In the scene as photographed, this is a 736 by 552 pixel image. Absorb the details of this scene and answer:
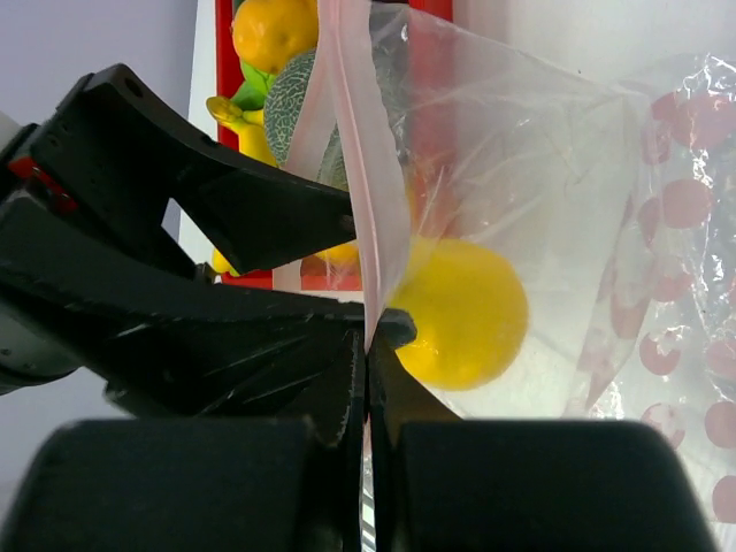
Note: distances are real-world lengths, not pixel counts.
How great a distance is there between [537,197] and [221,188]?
0.807 ft

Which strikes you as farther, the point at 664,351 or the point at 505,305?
the point at 664,351

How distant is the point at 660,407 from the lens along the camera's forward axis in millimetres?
289

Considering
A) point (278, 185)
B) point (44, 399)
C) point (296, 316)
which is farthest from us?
point (44, 399)

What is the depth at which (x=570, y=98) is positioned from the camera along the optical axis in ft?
1.080

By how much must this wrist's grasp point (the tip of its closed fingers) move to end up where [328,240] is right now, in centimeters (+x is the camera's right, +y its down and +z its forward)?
(-1.8, -3.7, 5.4)

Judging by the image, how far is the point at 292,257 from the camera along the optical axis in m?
0.207

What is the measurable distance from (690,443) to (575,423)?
1.056ft

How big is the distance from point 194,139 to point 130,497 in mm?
164

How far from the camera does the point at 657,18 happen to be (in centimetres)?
29.9

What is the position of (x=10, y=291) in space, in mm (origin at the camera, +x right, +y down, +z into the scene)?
(-84, 2, 103)

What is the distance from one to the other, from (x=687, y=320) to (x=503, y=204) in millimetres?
146

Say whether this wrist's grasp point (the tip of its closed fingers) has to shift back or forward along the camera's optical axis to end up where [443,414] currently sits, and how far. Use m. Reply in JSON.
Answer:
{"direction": "back", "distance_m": 0.069}

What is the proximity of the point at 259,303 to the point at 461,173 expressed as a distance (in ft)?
0.865

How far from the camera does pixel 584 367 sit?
321 mm

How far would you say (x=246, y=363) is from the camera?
15.0 cm

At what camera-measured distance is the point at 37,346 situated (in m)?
0.146

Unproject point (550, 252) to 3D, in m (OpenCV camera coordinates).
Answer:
(0.132, -0.021, 0.333)

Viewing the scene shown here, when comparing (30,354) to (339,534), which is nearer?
(339,534)

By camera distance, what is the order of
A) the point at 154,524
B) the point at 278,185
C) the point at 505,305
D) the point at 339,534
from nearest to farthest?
the point at 154,524 → the point at 339,534 → the point at 278,185 → the point at 505,305

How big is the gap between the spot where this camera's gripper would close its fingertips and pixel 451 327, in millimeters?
55

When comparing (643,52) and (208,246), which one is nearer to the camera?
(643,52)

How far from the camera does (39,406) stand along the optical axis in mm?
699

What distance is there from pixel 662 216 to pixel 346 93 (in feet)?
0.806

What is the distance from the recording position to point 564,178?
1.080 feet

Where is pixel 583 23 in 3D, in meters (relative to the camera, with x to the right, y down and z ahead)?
(0.156, -0.191, 0.330)

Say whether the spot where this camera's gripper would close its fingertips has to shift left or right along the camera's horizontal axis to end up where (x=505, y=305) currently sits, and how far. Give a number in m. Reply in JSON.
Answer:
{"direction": "right", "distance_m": 0.062}
